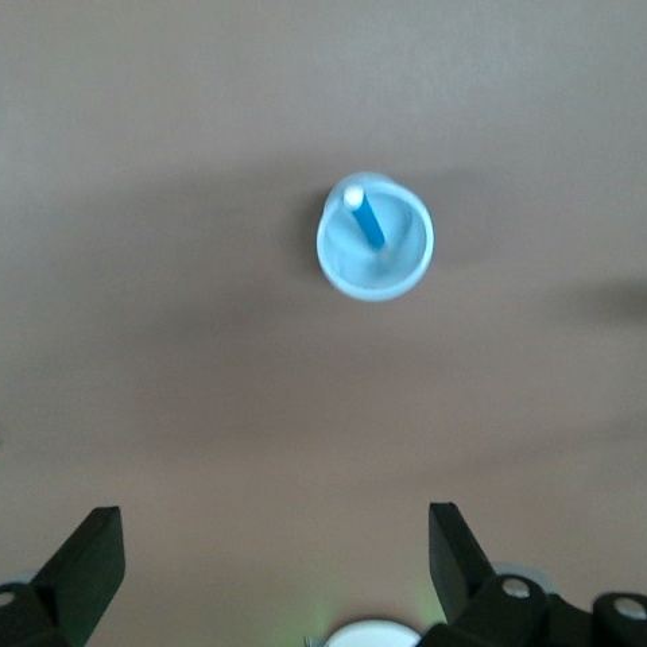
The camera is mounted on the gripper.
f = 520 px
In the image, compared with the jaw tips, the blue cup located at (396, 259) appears higher.
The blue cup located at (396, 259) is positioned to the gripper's right.
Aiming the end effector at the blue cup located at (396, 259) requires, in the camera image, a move up.
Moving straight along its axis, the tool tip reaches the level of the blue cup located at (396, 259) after 31 cm.
